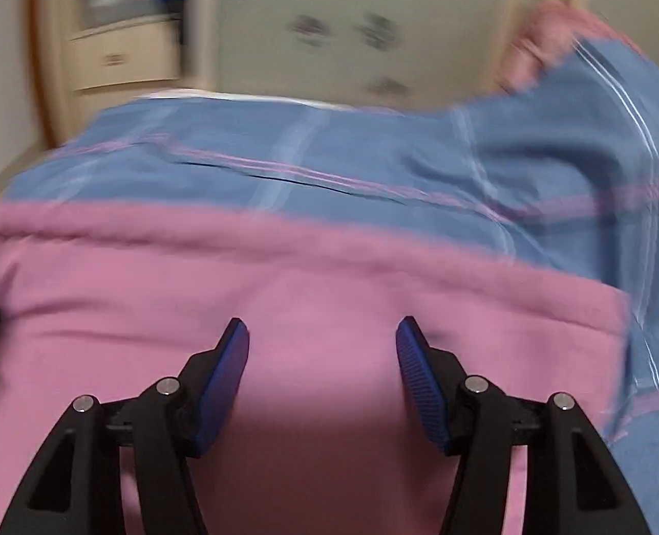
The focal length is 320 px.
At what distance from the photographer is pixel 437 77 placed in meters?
0.693

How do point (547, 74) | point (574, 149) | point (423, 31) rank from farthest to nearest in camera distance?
1. point (423, 31)
2. point (547, 74)
3. point (574, 149)

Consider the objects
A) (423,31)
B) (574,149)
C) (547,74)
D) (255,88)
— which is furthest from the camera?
(255,88)

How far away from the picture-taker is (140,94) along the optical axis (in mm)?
775

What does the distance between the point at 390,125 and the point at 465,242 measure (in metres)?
0.331

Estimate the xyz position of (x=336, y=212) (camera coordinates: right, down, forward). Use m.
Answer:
(0.008, -0.065, 0.365)

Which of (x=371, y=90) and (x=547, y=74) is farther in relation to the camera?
(x=371, y=90)

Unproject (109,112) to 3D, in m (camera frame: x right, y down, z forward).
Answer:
(-0.508, -0.345, 0.528)

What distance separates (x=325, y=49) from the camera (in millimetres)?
658

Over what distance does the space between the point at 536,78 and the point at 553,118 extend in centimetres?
12.8

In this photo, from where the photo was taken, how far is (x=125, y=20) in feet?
1.953

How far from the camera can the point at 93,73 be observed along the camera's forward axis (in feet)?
2.269

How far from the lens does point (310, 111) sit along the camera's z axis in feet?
1.928

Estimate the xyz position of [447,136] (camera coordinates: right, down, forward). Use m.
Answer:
(0.232, -0.252, 0.546)

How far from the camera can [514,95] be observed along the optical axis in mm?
471

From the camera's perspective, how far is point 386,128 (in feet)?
1.823

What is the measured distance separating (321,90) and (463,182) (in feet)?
1.645

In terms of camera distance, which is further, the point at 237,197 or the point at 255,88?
the point at 255,88

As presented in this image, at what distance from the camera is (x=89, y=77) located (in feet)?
2.295

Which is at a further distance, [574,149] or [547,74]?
[547,74]

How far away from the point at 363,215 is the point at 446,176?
7.43 inches

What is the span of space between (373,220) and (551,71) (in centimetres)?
47.1

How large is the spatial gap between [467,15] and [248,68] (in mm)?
599
